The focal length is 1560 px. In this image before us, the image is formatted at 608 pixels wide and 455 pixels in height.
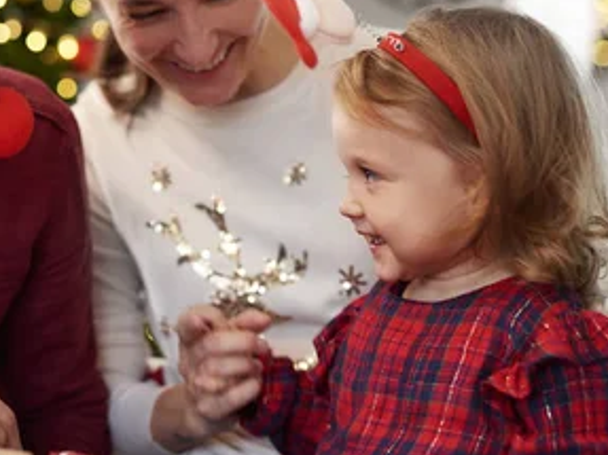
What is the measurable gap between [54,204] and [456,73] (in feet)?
1.72

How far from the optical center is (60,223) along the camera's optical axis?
181cm

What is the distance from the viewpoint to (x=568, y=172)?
1577 millimetres

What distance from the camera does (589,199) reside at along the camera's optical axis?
1582mm

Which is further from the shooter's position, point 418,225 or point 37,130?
point 37,130

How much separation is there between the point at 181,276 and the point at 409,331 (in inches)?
19.0

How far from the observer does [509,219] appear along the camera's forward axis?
1.56 meters

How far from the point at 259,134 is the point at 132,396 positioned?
37 centimetres

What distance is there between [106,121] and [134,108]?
0.04 m

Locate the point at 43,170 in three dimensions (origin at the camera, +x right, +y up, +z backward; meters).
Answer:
(-0.30, 0.07, -1.78)

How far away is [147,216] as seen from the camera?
1.99 m

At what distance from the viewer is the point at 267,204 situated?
6.47 feet

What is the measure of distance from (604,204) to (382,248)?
0.24 metres

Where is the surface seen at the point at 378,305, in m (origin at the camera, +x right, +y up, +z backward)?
(0.08, -0.08, -1.64)

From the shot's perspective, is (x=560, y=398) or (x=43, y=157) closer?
(x=560, y=398)

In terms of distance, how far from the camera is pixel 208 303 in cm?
197

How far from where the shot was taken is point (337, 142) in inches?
61.3

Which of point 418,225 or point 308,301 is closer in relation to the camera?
point 418,225

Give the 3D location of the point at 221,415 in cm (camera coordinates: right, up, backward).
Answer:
(-9, -21, -171)

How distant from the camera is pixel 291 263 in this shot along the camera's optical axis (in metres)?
1.96

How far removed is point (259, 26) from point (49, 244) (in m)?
0.37
